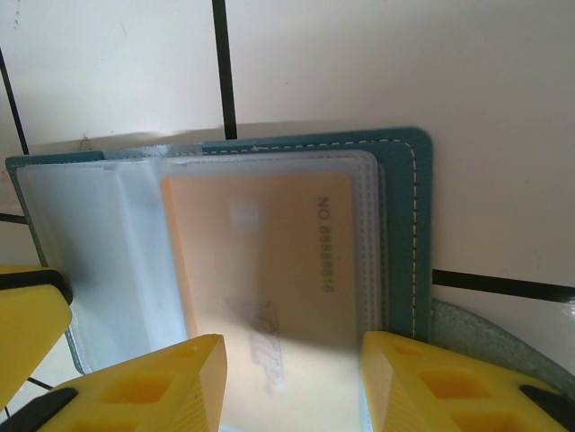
Does point <45, 364> lie farther from the camera than point <296, 248>?
(A) No (B) Yes

B

Does point <326, 103> lie farther from the camera than point <405, 384>?
(A) Yes (B) No

A

Does point <293, 279> lie farther from the camera than point <559, 217>?
(A) No (B) Yes

B

Find out if point <449, 276> is farther than 10 centimeters from the camera
(A) No (B) Yes

A

How far does point <293, 279> sit from point <45, 364>?
(A) 17.6 centimeters (B) 11.5 centimeters

A

What is the true 3D distance from point <326, 103> to point <296, 248>?
(A) 5.4 centimeters (B) 1.6 centimeters (C) 2.4 centimeters (D) 3.6 centimeters

D

